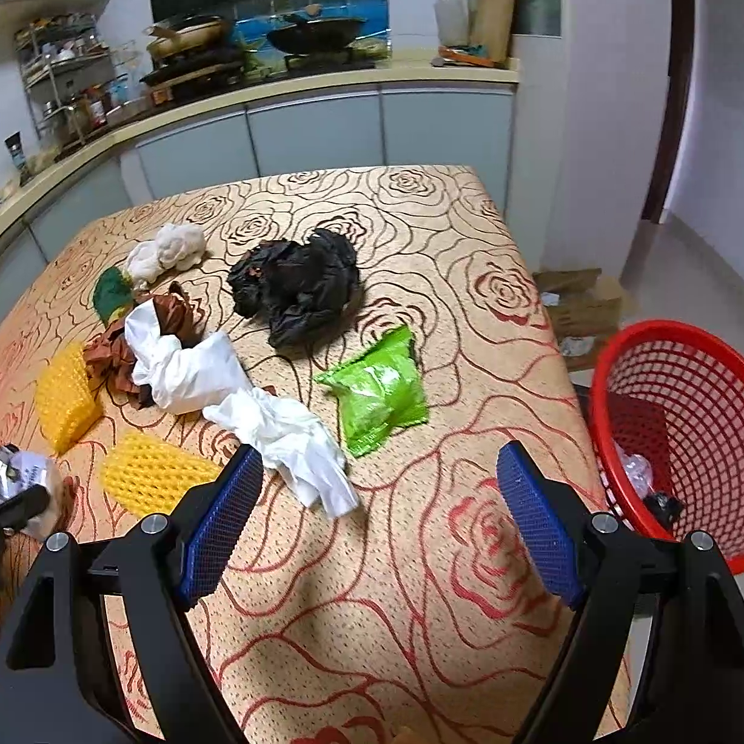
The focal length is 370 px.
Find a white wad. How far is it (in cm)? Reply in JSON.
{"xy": [168, 250], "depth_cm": 29.6}
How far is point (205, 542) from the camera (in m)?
0.071
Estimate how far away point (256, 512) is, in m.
0.166
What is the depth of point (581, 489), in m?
0.160
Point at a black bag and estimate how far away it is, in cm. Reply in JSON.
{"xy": [299, 284], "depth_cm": 20.6}
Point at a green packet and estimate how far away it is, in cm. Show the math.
Pixel: (381, 390)
Opposite edges: (360, 355), (397, 428)
Apparent size = √((397 - 360)² + (428 - 355)²) = 82 px
Physical size ≈ 4.4 cm
Depth = focal length · physical size / apparent size = 370 · 4.4 / 82 = 19.9 cm
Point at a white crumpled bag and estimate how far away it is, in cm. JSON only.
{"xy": [299, 441], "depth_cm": 15.6}
